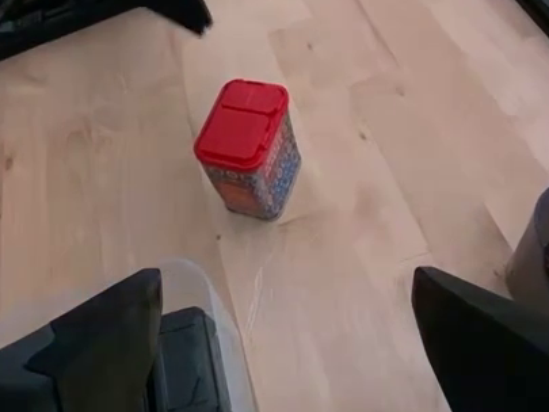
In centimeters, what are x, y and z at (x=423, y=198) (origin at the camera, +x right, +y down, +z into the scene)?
(10.6, -0.5, 32.0)

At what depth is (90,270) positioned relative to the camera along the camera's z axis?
0.34 m

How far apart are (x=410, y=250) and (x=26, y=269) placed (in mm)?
303

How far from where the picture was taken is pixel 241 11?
44.3 centimetres

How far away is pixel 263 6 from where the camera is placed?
17.38 inches

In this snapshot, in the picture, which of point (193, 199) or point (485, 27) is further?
point (485, 27)

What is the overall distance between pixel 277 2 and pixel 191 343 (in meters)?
0.36

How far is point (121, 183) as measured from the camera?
373 mm

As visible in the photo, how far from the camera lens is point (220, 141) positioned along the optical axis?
273 millimetres

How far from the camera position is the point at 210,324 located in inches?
8.81

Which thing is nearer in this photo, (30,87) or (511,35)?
(511,35)

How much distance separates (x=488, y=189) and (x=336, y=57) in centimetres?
17.2

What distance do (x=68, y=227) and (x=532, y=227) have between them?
1.093 feet

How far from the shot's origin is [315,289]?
0.30m

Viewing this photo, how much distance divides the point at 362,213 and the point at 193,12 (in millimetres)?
179

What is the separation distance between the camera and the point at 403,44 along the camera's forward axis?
15.23 inches

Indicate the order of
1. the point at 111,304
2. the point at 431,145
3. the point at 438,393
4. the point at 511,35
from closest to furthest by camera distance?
the point at 111,304 < the point at 438,393 < the point at 431,145 < the point at 511,35

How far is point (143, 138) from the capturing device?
0.39 meters

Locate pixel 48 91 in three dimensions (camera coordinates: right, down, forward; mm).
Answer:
(-236, -119, 442)

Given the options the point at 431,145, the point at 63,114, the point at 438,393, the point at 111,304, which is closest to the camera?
the point at 111,304

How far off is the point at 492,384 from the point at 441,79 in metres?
0.33

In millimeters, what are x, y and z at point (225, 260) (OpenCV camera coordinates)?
(-37, 41, 324)

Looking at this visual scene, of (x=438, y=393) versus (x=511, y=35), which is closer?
(x=438, y=393)
